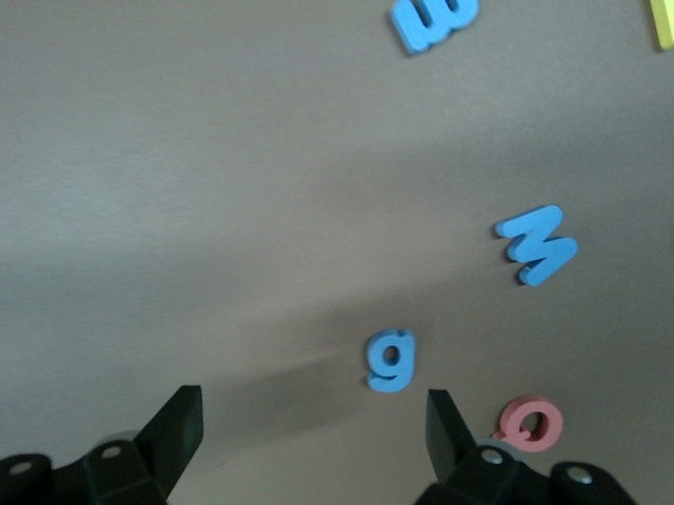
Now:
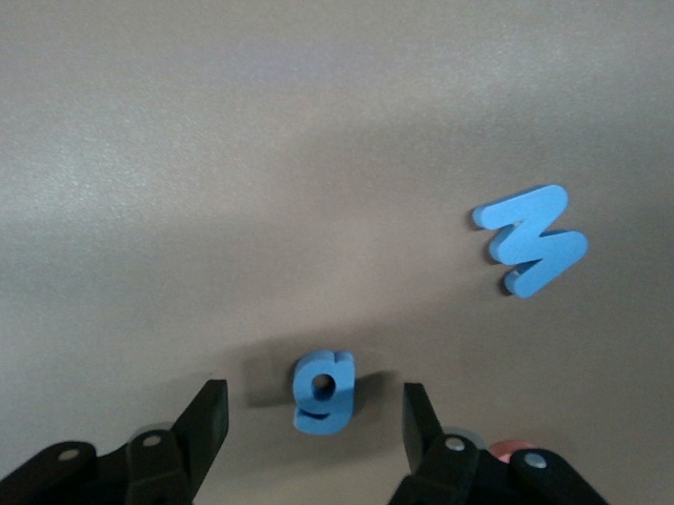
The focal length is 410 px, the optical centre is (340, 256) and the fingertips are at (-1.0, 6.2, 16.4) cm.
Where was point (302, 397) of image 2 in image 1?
[375, 364]
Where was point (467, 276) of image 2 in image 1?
[491, 271]
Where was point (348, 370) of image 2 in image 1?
[409, 343]
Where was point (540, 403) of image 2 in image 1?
[549, 366]
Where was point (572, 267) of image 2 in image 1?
[567, 263]
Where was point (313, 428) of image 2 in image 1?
[384, 387]
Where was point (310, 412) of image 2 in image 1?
[381, 375]
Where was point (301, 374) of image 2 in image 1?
[375, 346]
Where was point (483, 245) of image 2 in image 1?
[503, 249]
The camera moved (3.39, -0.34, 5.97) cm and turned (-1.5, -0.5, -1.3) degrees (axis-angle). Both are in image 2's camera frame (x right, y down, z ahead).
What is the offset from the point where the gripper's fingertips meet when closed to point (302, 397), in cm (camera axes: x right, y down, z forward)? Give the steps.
Same point in image 1: (375, 364)
Lens distortion: small
Without the rotation = (375, 364) rotated by (1.5, 0.5, 1.3) degrees = (376, 353)
Shift in x = 376 - 302 = 74 px
Pixels from centre = 376 - 340 = 36 px
Depth = (focal length · move right - pixels from centre · move ahead) / shift = (410 · 3.39 - 36 · 5.97) / 74 = (1389.9 - 214.92) / 74 = 1174.98 / 74 = 15.9 cm
Right of the camera = (x - centre x) · depth / focal length = (302 - 340) · 15.9 / 410 = -1.5 cm
Down from the camera = (y - centre y) · depth / focal length = (397 - 256) · 15.9 / 410 = 5.5 cm
Offset = (right, down, depth) - fingertips = (-1.5, 5.5, 15.9) - (-1.0, 6.2, 16.4) = (-0.5, -0.7, -0.5) cm
If I closed now, would that point be between the fingertips? yes
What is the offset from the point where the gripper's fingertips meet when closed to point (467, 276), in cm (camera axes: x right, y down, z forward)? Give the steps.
Same point in image 1: (491, 271)
Lens distortion: small
Without the rotation = (491, 271) rotated by (1.5, 0.5, 1.3) degrees = (495, 264)
Shift in x = 495 - 467 = 28 px
Pixels from centre = 495 - 340 = 155 px
Depth = (focal length · move right - pixels from centre · move ahead) / shift = (410 · 3.39 - 155 · 5.97) / 28 = (1389.9 - 925.35) / 28 = 464.55 / 28 = 16.6 cm
Right of the camera = (x - centre x) · depth / focal length = (467 - 340) · 16.6 / 410 = 5.1 cm
Down from the camera = (y - centre y) · depth / focal length = (276 - 256) · 16.6 / 410 = 0.8 cm
Offset = (right, down, depth) - fingertips = (5.1, 0.8, 16.6) - (-1.0, 6.2, 16.4) = (6.1, -5.4, 0.2) cm
If I closed now, would that point be between the fingertips? no
